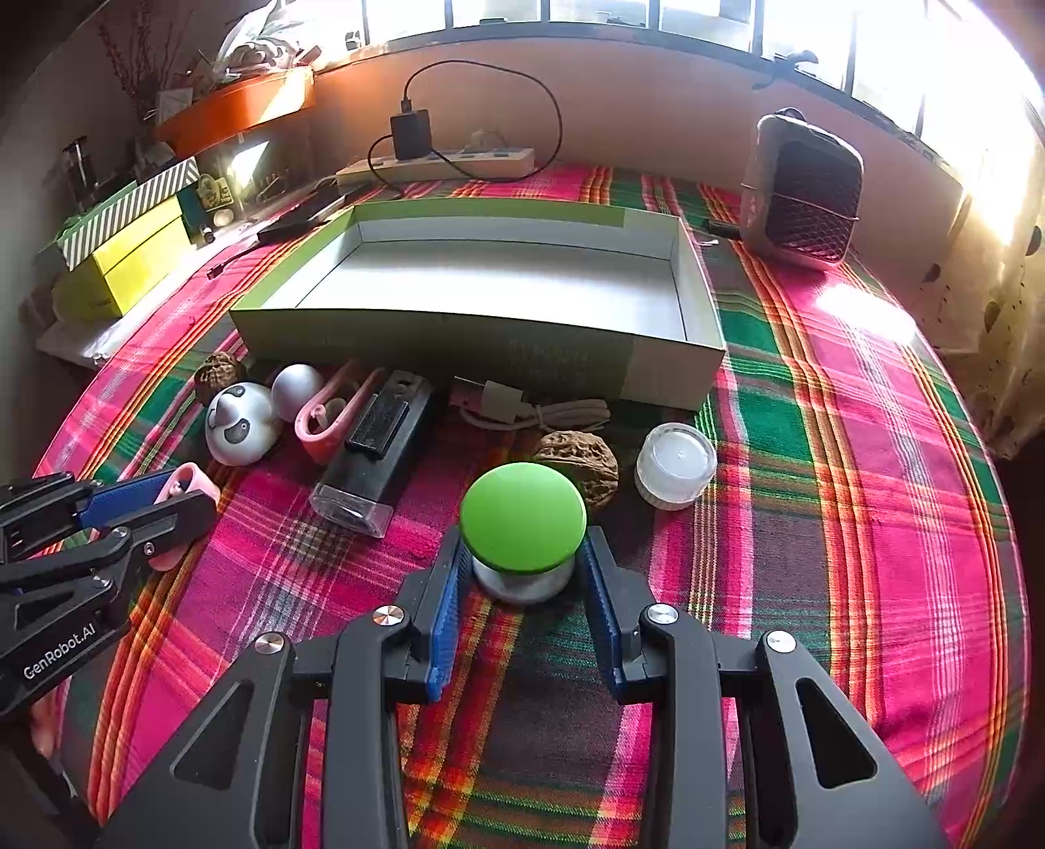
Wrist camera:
teleop here, will the green-domed button at [524, 517] fit between the pads at 2 centimeters open?
Answer: No
Which one's further back, the white cap at [676, 464] or the green-domed button at [524, 517]?
Answer: white cap
